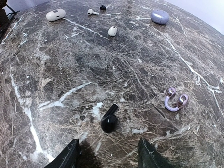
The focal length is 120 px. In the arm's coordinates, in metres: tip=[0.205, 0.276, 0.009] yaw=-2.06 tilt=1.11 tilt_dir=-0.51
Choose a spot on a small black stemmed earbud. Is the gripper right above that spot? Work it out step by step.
Small black stemmed earbud: at (109, 120)
Spot straight below the gripper: (108, 146)
Error right in the image ≈ 0.000 m
Error up in the image ≈ 0.021 m
Image right, in the arm's axes = (cos(yaw), sin(yaw)) = (cos(-2.06), sin(-2.06)) = (-0.470, -0.883)
Image up, in the arm's axes = (-sin(yaw), cos(yaw)) = (0.883, -0.470)
Move = error right × image right + error up × image up = 0.000 × (-0.470, -0.883) + 0.021 × (0.883, -0.470) = (0.019, -0.010) m
New position = tip + move = (0.205, 0.276) + (0.019, -0.010) = (0.224, 0.266) m
Distance to move = √(0.019² + (-0.010)²) = 0.021 m
Lined up (within 0.02 m)? 0.021 ≥ 0.02, so no
